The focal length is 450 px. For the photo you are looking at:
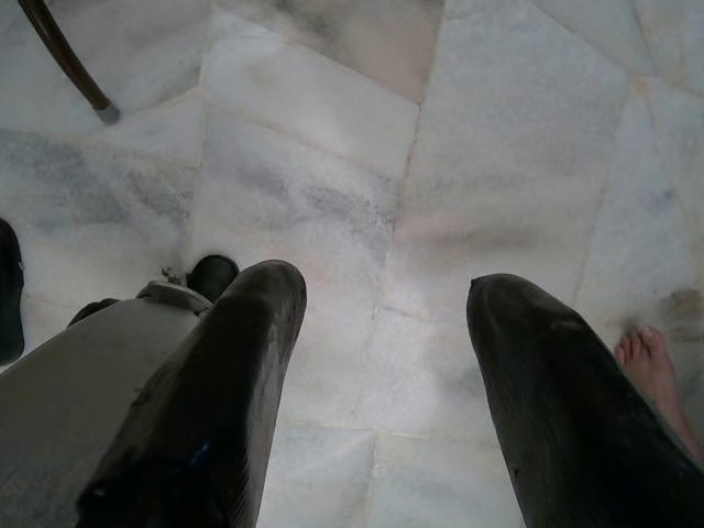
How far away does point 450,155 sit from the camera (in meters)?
0.659

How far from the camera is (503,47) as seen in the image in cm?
66.0

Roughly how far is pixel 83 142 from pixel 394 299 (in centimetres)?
47.3

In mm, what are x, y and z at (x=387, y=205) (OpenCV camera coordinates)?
(51, -78, 649)

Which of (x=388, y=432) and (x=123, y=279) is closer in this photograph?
(x=123, y=279)

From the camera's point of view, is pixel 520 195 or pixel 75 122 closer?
pixel 75 122

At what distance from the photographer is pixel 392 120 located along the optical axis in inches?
25.21

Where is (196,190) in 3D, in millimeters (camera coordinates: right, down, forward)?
(-212, -92, 605)

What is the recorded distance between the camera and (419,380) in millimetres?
685

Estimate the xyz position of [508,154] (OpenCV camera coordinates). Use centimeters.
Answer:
(23.7, -15.7, 67.4)

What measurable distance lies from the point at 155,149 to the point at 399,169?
0.336 metres

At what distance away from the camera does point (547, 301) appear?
0.078m

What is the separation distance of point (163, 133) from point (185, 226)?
0.412 ft

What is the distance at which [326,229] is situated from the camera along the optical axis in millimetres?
638

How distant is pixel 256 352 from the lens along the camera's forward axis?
0.215 ft

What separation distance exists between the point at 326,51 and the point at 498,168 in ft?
0.999

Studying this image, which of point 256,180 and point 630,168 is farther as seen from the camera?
point 630,168

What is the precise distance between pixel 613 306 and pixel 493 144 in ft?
1.105

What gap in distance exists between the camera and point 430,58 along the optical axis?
643 millimetres

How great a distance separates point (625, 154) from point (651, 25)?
0.202m

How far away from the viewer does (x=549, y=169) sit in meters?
0.687
